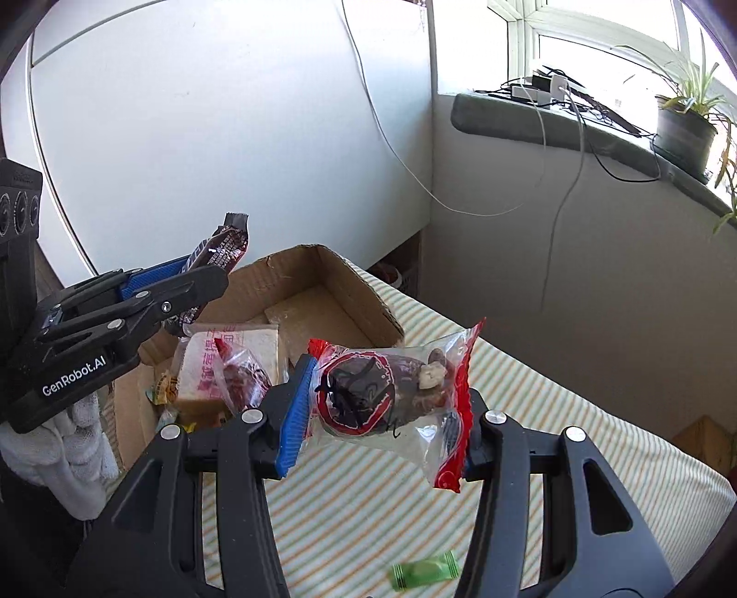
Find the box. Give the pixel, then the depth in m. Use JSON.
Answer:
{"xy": [322, 284], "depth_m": 0.332}

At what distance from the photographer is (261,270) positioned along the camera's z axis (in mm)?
290

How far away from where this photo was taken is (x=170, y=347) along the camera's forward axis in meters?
0.26

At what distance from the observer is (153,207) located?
225 mm

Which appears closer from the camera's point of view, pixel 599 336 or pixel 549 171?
pixel 549 171

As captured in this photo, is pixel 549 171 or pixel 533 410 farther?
pixel 549 171

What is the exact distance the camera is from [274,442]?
0.07 metres

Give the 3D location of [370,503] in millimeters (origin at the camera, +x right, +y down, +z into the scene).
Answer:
(0, 157, 164)

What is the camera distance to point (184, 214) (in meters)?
0.26

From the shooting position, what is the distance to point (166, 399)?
18.9 cm

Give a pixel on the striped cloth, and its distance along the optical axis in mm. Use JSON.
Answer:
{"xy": [529, 391], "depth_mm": 215}

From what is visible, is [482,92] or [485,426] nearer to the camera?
[485,426]

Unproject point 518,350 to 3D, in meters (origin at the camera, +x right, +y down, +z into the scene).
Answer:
(0.376, 0.153, 0.640)

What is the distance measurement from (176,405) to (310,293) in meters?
0.19

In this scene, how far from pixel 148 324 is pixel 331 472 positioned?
17.0 centimetres

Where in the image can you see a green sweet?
(423, 571)

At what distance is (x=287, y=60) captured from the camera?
0.25 meters

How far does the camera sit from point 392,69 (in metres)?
0.36

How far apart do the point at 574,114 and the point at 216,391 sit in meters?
0.63

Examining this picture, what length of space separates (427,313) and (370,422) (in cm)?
20.8
